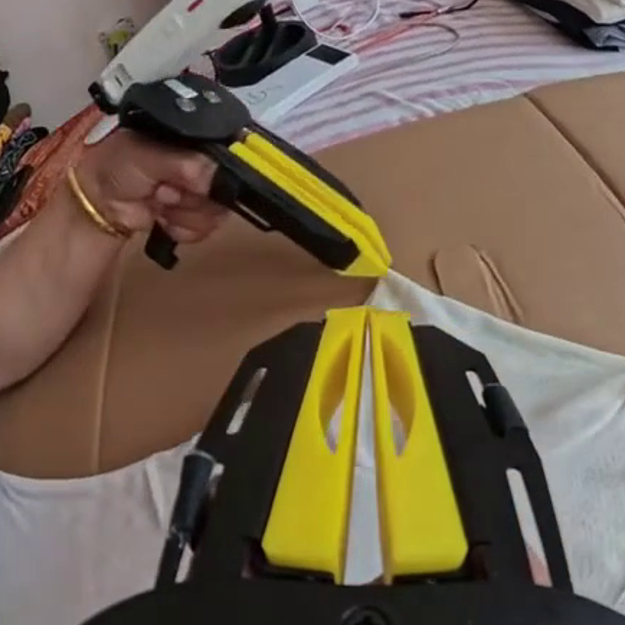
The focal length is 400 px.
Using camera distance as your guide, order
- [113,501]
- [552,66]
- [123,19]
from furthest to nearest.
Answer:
[123,19], [552,66], [113,501]

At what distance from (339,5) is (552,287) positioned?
27.52 inches

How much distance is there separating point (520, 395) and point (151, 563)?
28.4 cm

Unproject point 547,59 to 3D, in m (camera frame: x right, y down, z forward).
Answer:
(0.303, -0.341, 0.416)

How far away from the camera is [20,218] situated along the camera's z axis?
76.1 centimetres

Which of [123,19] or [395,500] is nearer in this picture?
[395,500]

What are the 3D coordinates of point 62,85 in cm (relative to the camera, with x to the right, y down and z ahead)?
(-77.4, -67.4, 99.3)

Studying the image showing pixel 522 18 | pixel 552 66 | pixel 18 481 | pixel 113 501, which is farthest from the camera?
pixel 522 18

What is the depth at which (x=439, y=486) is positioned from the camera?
0.066 metres

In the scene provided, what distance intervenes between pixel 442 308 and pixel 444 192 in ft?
0.416

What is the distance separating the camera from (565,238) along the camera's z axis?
11.04 inches

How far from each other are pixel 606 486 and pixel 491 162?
0.299 m

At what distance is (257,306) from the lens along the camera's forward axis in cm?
34.7

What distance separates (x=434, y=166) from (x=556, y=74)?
24.2 centimetres

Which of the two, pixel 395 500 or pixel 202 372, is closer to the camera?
pixel 395 500

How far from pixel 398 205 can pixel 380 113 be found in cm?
16.8

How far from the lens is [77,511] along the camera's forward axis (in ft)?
0.967

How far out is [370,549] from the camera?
8.46 inches

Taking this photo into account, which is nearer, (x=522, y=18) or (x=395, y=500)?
(x=395, y=500)

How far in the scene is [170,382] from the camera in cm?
33.8

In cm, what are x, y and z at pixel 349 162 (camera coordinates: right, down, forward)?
(3.7, -16.0, 41.2)

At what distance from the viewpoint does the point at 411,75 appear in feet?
1.558

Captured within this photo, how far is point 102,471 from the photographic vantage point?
31.6 centimetres
